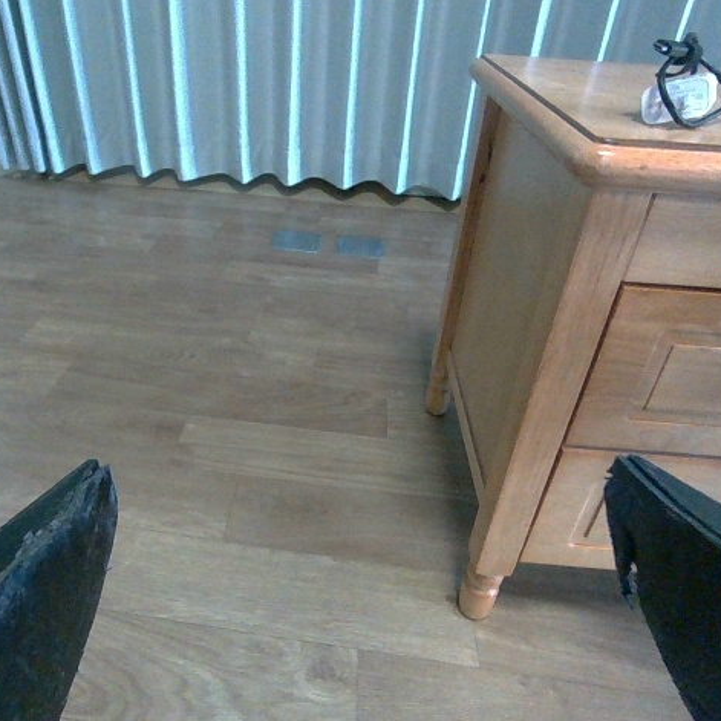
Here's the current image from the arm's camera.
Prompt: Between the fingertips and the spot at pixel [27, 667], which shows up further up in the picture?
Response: The fingertips.

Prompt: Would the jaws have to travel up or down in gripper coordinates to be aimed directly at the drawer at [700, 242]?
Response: Down.

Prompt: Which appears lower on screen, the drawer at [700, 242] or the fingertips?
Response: The fingertips.

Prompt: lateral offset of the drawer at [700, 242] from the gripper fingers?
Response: 25.8 centimeters right.

